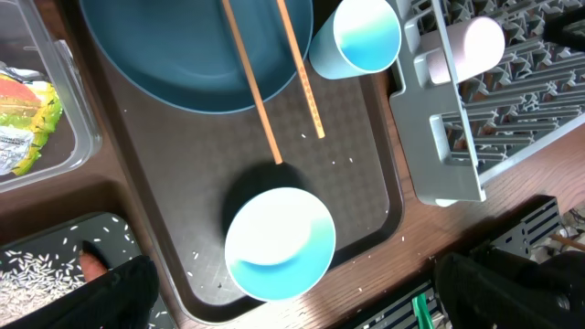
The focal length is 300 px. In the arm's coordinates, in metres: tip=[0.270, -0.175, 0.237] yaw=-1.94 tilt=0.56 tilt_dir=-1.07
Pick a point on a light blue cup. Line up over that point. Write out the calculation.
Light blue cup: at (289, 209)
Going straight down, the gripper lands at: (209, 187)
Error right in the image ≈ 0.088 m
Error up in the image ≈ -0.027 m
Image right, in the arm's axes = (cos(yaw), sin(yaw)) = (cos(-1.94), sin(-1.94)) = (-0.361, -0.933)
Image up, in the arm's axes = (-sin(yaw), cos(yaw)) = (0.933, -0.361)
Move = error right × image right + error up × image up = 0.088 × (-0.361, -0.933) + (-0.027) × (0.933, -0.361) = (-0.057, -0.072) m
New position = tip + move = (0.270, -0.175) + (-0.057, -0.072) = (0.213, -0.247) m
Length of the move = √((-0.057)² + (-0.072)²) = 0.092 m
Lined up before the move (within 0.02 m)? 0.092 ≥ 0.02, so no
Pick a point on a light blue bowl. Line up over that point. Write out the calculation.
Light blue bowl: at (271, 282)
Going straight down, the gripper lands at: (209, 187)
Error right in the image ≈ 0.064 m
Error up in the image ≈ -0.106 m
Image right, in the arm's axes = (cos(yaw), sin(yaw)) = (cos(-1.94), sin(-1.94)) = (-0.361, -0.933)
Image up, in the arm's axes = (-sin(yaw), cos(yaw)) = (0.933, -0.361)
Move = error right × image right + error up × image up = 0.064 × (-0.361, -0.933) + (-0.106) × (0.933, -0.361) = (-0.122, -0.021) m
New position = tip + move = (0.270, -0.175) + (-0.122, -0.021) = (0.148, -0.196) m
Length of the move = √((-0.122)² + (-0.021)²) = 0.124 m
Lined up before the move (within 0.02 m)? 0.124 ≥ 0.02, so no
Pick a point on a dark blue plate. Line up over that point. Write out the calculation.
Dark blue plate: at (163, 39)
Going straight down, the gripper lands at: (209, 187)
Error right in the image ≈ -0.046 m
Error up in the image ≈ 0.149 m
Image right, in the arm's axes = (cos(yaw), sin(yaw)) = (cos(-1.94), sin(-1.94)) = (-0.361, -0.933)
Image up, in the arm's axes = (-sin(yaw), cos(yaw)) = (0.933, -0.361)
Move = error right × image right + error up × image up = -0.046 × (-0.361, -0.933) + 0.149 × (0.933, -0.361) = (0.156, -0.011) m
New position = tip + move = (0.270, -0.175) + (0.156, -0.011) = (0.426, -0.186) m
Length of the move = √(0.156² + (-0.011)²) = 0.156 m
Lined up before the move (within 0.02 m)? 0.156 ≥ 0.02, so no
